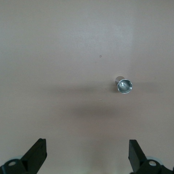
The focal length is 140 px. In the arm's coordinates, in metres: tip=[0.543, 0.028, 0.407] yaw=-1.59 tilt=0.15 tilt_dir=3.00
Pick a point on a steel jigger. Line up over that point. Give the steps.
Steel jigger: at (124, 85)
Where the gripper would land: (96, 79)
Offset right in the image ≈ 0.095 m
Offset up in the image ≈ -0.004 m
Image right, in the arm's axes = (cos(yaw), sin(yaw)) = (cos(-1.59), sin(-1.59)) = (-0.019, -1.000)
Image up, in the arm's axes = (-sin(yaw), cos(yaw)) = (1.000, -0.019)
Move = offset right * image right + offset up * image up = 0.095 * (-0.019, -1.000) + (-0.004) * (1.000, -0.019) = (-0.006, -0.095) m
Goal = tip + move = (0.543, 0.028) + (-0.006, -0.095) = (0.537, -0.067) m
Length of the move = sqrt((-0.006)^2 + (-0.095)^2) = 0.095 m
Lined up before the move (within 0.02 m)? 0.095 >= 0.02, so no
